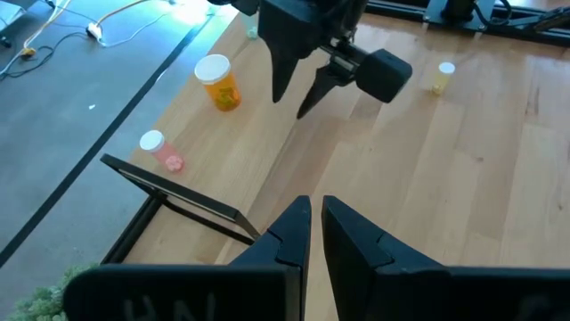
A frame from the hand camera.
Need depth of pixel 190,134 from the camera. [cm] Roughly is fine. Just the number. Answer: 40
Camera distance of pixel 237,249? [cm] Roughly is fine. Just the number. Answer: 46
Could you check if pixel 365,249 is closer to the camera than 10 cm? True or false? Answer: True.
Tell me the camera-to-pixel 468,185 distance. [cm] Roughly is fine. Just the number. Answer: 46
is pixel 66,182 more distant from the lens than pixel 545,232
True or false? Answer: True.
